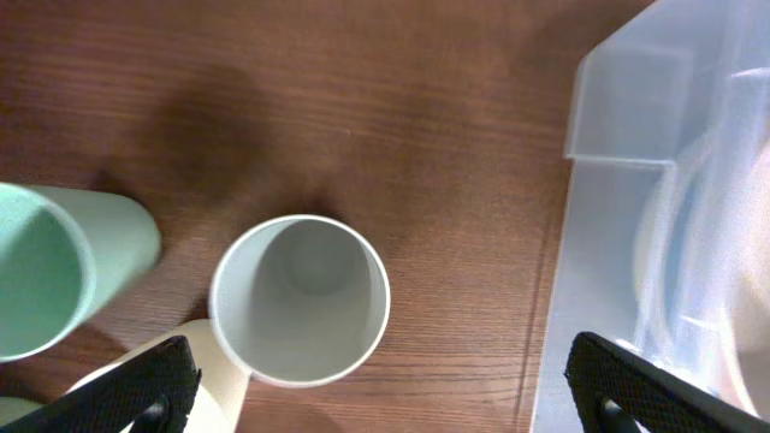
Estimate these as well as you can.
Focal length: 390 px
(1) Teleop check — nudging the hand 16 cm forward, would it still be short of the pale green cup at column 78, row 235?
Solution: No.
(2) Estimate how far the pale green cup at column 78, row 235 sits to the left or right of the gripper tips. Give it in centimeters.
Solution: Left by 12.8 cm.
